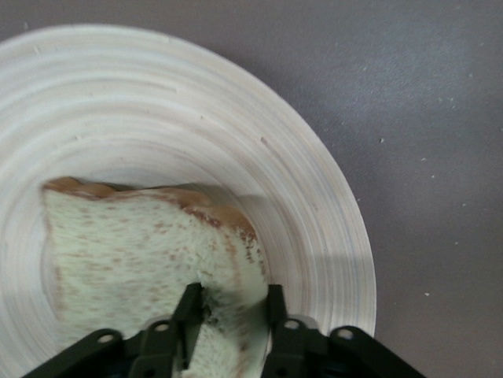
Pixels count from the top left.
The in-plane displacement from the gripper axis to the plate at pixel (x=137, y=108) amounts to 52 mm to the left and 103 mm up.
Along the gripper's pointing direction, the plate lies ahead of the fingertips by 11 mm.
